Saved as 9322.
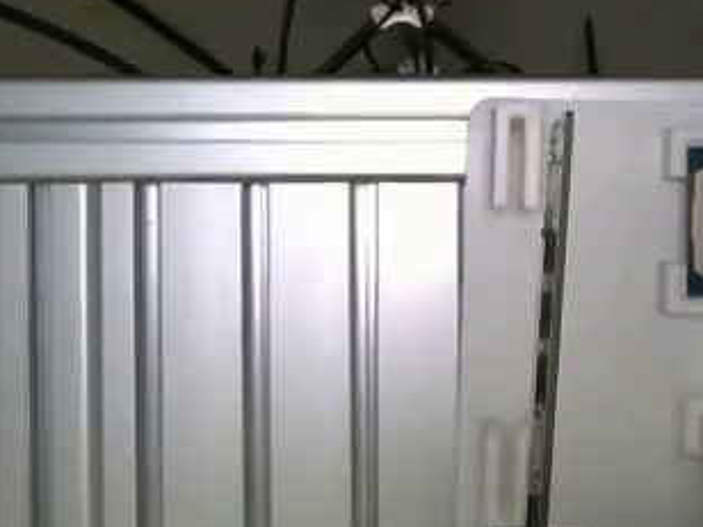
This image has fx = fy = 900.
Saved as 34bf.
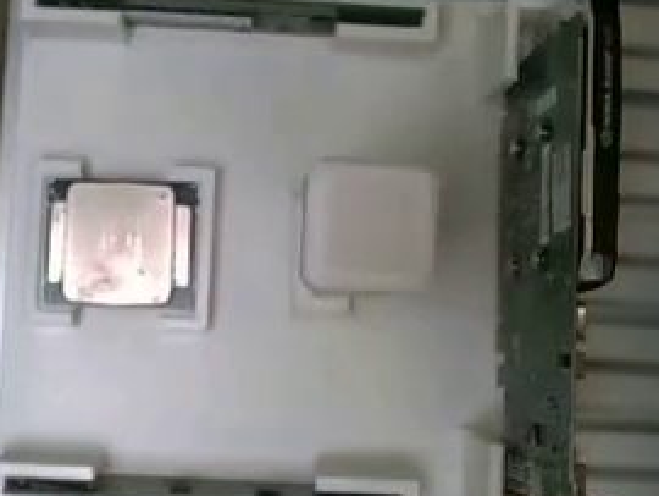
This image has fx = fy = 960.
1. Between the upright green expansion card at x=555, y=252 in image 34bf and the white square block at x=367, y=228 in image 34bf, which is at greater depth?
the upright green expansion card
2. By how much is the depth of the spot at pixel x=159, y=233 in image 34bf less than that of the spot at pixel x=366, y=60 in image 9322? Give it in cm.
61.3 cm
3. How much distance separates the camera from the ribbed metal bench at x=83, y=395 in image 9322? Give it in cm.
34.2 cm
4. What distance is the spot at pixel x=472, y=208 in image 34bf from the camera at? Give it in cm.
35.2 cm
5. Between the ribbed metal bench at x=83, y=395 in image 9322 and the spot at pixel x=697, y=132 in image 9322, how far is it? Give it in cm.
23.8 cm
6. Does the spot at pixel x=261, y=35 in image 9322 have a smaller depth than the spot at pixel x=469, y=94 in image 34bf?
no
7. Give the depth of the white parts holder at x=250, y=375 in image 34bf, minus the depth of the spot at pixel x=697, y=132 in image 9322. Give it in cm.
4.7 cm
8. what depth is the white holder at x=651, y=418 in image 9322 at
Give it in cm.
30.9 cm
